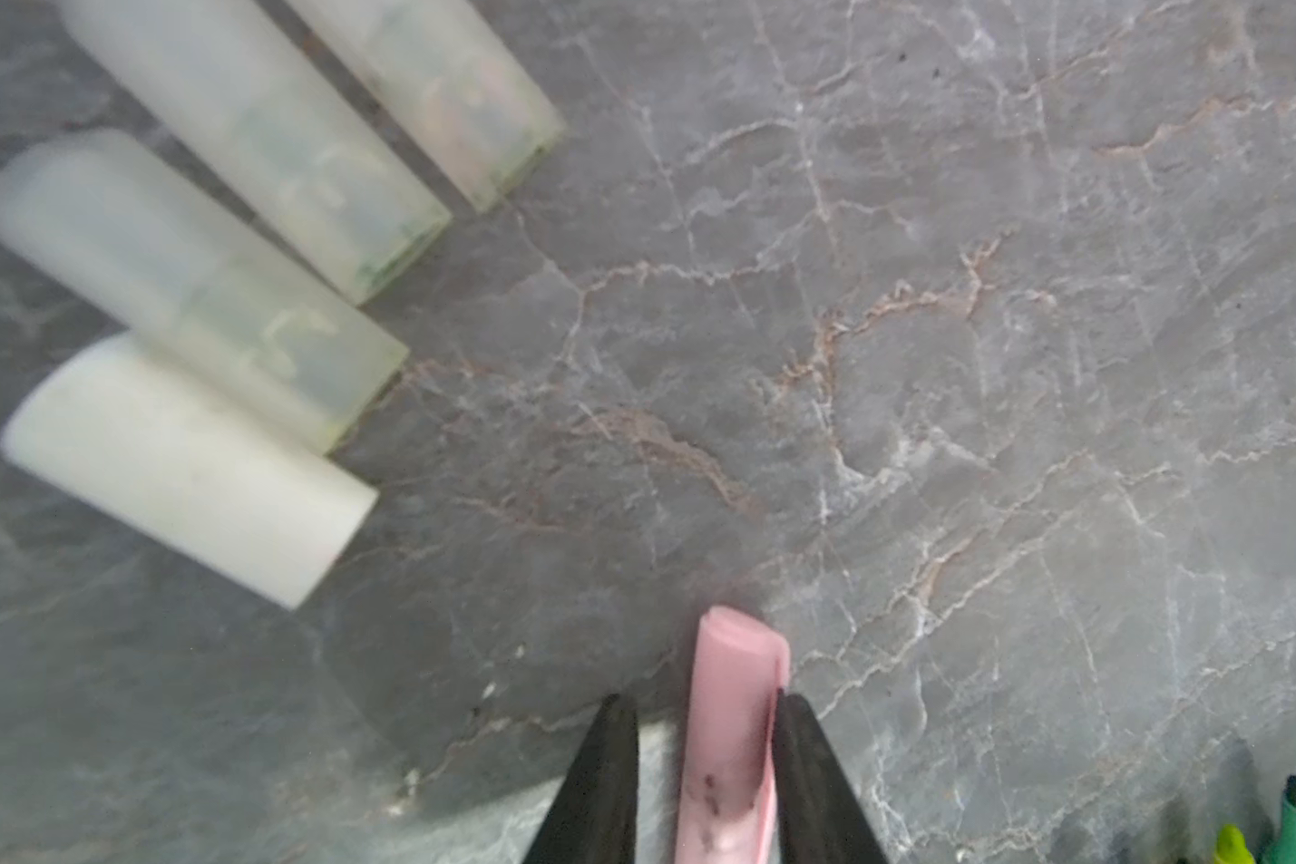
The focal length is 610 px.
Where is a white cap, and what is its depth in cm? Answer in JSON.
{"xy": [119, 432], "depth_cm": 6.1}
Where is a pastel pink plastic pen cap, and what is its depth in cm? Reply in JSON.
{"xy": [717, 859], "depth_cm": 9.9}
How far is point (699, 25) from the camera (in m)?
0.087
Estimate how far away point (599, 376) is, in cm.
8.9
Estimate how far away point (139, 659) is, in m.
0.076
